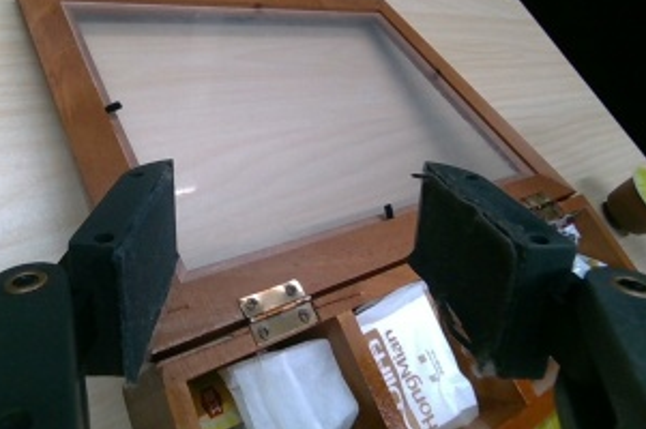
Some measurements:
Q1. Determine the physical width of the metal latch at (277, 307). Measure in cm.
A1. about 1.6 centimeters

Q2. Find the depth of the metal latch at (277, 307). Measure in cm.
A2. about 15.1 centimeters

